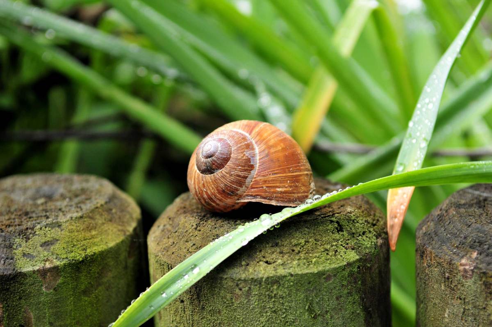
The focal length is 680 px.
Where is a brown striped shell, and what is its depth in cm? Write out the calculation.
Position in the image: (248, 167)
Endpoints: (188, 167), (310, 168)
Span in the image = √((310 − 188)² + (168 − 167)²) = 122 px
True span ≈ 3.6 cm
Depth = focal length × true span / span in the image = 680 × 3.6 / 122 = 20.1 cm
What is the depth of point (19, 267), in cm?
19.8
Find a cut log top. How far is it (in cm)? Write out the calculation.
Position in the image: (273, 246)
Endpoints: (149, 238), (386, 234)
Span in the image = √((386 − 149)² + (238 − 234)²) = 237 px
True span ≈ 6.9 cm
Depth = focal length × true span / span in the image = 680 × 6.9 / 237 = 19.8 cm
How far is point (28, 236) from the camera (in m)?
0.205
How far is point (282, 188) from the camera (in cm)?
20.1
